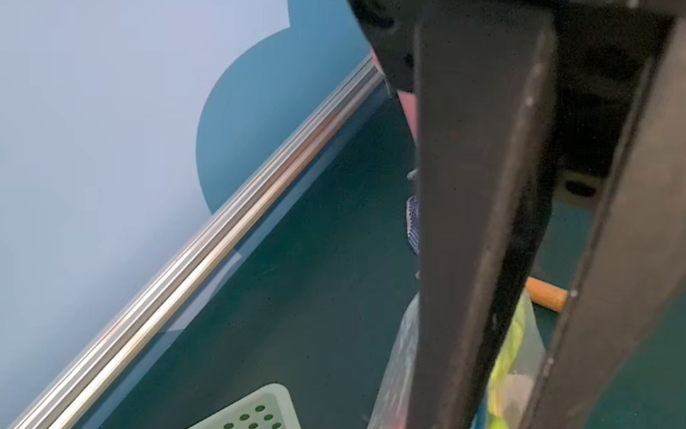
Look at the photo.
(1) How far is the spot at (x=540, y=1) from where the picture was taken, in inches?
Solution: 2.7
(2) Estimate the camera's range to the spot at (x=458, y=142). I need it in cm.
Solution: 7.7
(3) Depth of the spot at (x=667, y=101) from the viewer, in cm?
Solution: 5.6
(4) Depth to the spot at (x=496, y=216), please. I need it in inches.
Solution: 2.9
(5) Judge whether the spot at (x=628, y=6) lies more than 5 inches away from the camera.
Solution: no
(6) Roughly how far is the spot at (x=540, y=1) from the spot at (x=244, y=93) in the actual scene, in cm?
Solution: 62.3
